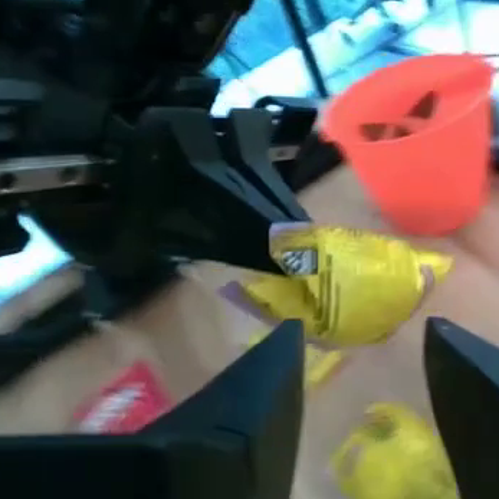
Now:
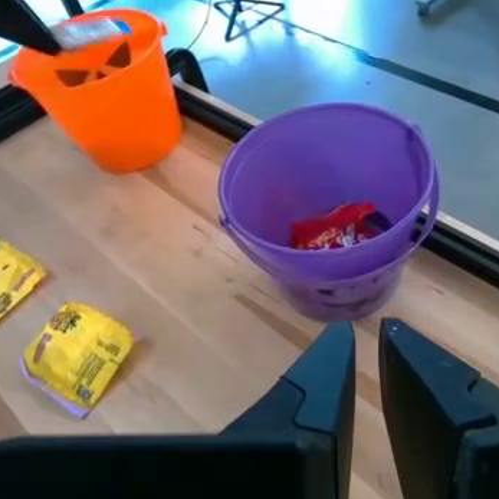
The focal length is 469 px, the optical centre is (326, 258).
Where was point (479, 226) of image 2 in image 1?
out of view
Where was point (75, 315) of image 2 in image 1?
[392, 422]
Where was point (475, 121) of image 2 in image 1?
out of view
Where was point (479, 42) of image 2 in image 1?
out of view
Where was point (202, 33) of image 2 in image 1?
hidden
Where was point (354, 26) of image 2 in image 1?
out of view
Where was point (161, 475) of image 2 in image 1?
on the gripper
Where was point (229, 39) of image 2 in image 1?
hidden
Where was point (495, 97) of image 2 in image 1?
out of view
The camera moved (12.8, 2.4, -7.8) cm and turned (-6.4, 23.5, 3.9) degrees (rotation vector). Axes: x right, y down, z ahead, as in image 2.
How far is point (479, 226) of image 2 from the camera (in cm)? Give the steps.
Same point in image 1: out of view, so can't triangulate
Depth by eye ~ 149.1 cm
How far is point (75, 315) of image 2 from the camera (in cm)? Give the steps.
Same point in image 1: (392, 422)
Lens distortion: small
Corrected for the turn = (392, 422) rotated by (6.4, -23.5, -3.9) degrees = (206, 369)
Disparity in x = 206 - 75 = 131 px
Pixels from centre = 206 - 326 = -120 px
Depth = (focal length * move right - pixels from centre * move ahead) / disparity = (469 * 12.8 - (-120) * (-7.8)) / 131 = (6003.2 - 936) / 131 = 5067.2 / 131 = 38.7 cm
